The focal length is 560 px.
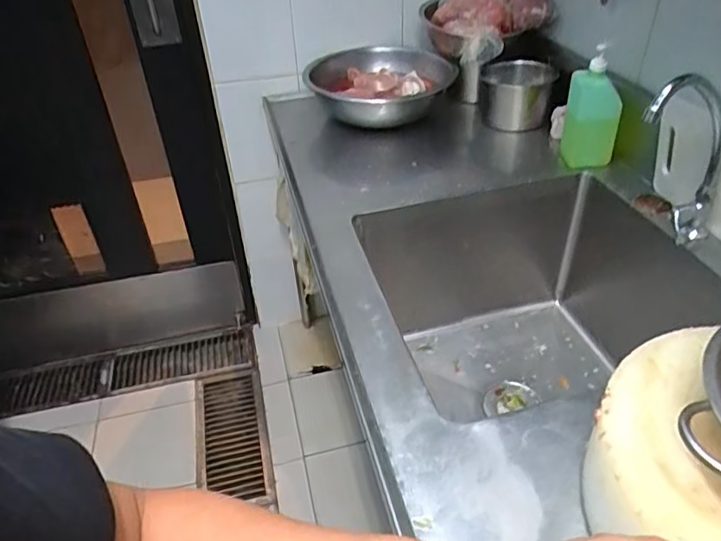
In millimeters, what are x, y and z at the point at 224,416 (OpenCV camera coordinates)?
(-441, 475, 1800)

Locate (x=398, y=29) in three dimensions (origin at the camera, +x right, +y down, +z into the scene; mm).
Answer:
(126, -791, 1825)

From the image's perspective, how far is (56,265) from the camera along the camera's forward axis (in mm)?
1695

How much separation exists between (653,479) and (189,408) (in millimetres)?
1547

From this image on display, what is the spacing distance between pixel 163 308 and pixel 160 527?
5.375 feet

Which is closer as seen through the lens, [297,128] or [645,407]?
[645,407]

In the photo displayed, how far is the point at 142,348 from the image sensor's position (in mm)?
1932

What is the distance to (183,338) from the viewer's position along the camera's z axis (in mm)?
1972

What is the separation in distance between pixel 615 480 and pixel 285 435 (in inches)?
57.51

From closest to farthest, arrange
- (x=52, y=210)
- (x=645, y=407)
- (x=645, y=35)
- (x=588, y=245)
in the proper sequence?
(x=645, y=407) → (x=645, y=35) → (x=588, y=245) → (x=52, y=210)

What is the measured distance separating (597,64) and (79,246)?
1572mm

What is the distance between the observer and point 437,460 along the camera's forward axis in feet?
2.085

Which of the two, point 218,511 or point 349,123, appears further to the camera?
point 349,123

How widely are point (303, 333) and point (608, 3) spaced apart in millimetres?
1324

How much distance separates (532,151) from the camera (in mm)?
1296

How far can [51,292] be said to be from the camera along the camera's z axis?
1747mm

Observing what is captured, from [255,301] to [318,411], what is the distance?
451mm

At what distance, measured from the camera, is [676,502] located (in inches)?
18.74

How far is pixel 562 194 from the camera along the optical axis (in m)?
1.144

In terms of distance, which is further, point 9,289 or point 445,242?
point 9,289

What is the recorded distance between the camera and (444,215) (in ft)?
3.724

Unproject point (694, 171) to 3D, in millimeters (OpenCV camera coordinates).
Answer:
(565, -168, 940)

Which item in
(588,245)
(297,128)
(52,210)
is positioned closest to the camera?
(588,245)
